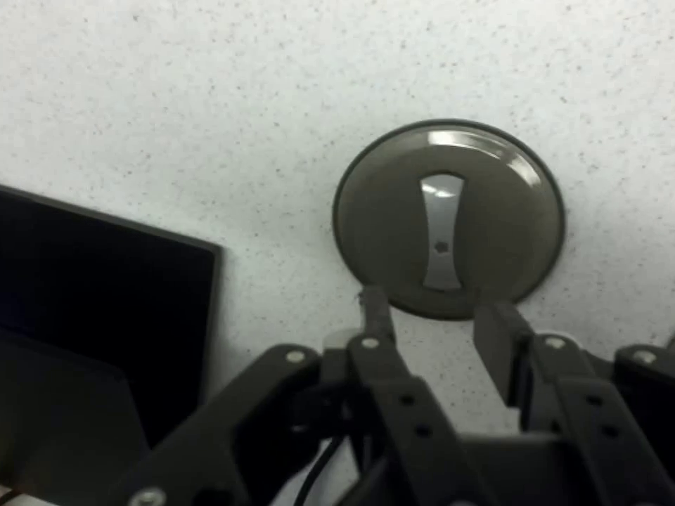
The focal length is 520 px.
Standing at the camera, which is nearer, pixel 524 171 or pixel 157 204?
pixel 524 171

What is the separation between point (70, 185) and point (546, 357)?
286 mm

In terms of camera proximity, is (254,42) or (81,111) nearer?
(254,42)

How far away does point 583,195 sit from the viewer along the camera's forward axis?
0.25m

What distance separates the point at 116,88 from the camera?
10.98 inches

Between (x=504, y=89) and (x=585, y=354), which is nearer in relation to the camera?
(x=585, y=354)

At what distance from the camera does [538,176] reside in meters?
0.25

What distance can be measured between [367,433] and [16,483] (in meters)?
0.36

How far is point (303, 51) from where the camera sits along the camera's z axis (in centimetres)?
25.2

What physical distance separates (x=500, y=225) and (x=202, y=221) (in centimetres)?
16.4

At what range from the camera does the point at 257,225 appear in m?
0.29

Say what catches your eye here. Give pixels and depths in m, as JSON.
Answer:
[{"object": "lid", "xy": [508, 218], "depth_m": 0.260}, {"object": "dark flat panel", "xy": [163, 281], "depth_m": 0.297}]

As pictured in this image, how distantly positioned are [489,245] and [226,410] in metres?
0.20

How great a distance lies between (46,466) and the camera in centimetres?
31.1

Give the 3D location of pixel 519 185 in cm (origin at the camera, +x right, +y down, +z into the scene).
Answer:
(8.9, -3.3, 25.4)

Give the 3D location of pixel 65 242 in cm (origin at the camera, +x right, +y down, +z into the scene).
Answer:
(-16.0, -0.6, 30.3)

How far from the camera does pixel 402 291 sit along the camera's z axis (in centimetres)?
28.7

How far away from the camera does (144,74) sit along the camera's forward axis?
0.895 ft
